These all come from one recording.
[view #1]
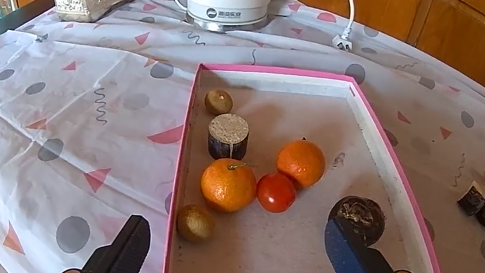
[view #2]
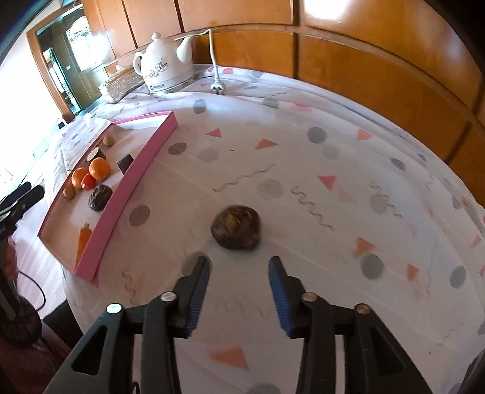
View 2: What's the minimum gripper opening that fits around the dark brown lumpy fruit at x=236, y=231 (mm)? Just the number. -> 50
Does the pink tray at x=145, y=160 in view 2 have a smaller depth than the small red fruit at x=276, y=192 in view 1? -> No.
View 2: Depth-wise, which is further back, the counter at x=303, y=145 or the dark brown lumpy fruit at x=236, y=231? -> counter
